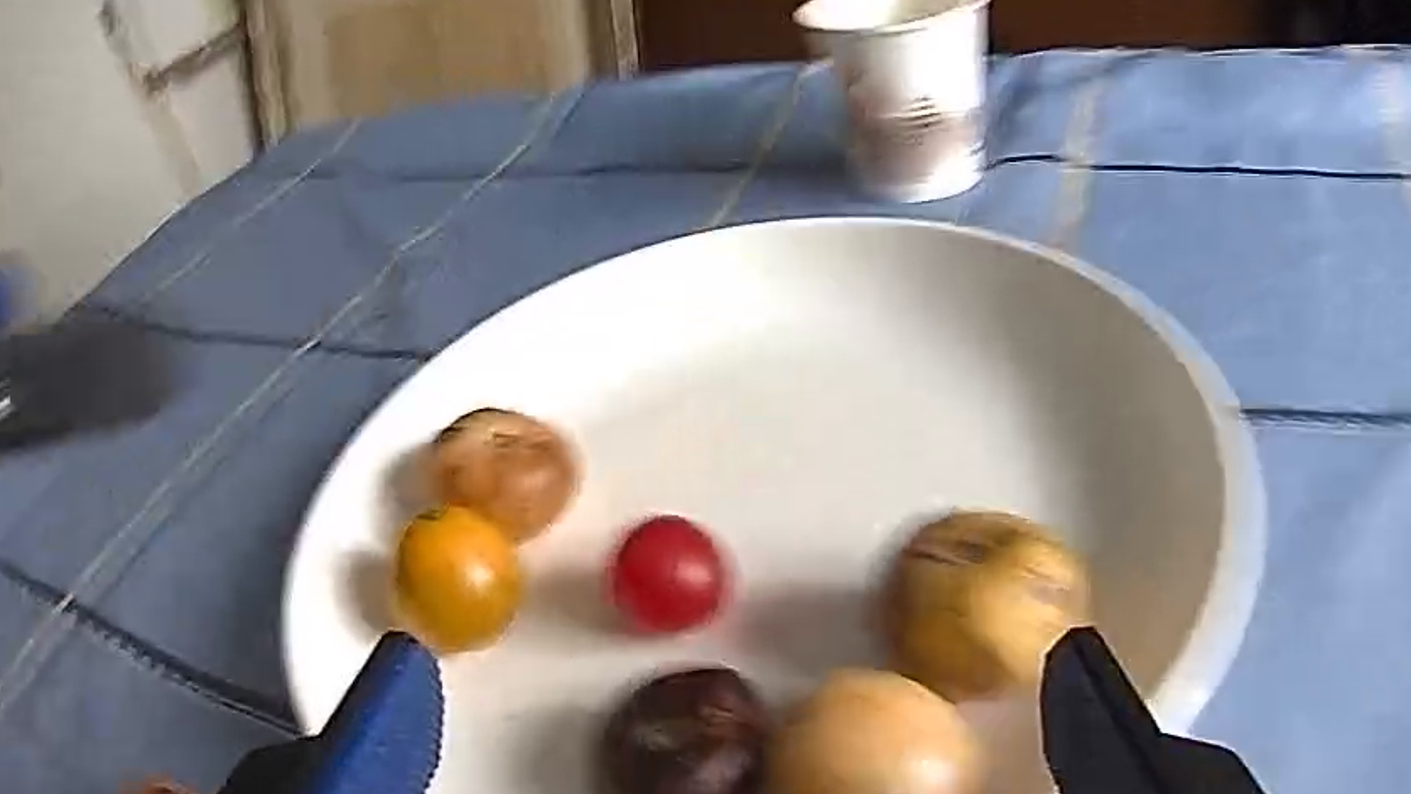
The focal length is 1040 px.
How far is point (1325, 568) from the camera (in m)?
0.247
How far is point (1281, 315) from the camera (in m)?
0.334
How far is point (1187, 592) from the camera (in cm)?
21.8
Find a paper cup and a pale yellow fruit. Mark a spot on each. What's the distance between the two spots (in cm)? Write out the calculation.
Paper cup: pixel (903, 38), depth ~ 39.5 cm
Pale yellow fruit: pixel (988, 587), depth ~ 21.5 cm
Difference in the image plane ~ 18.0 cm
Depth difference = 39.5 - 21.5 = 18.0 cm
Total distance = sqrt(difference in the image plane**2 + depth difference**2) = sqrt(18.0**2 + 18.0**2) = 25.5 cm
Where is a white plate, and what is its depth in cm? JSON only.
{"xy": [809, 389], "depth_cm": 34.4}
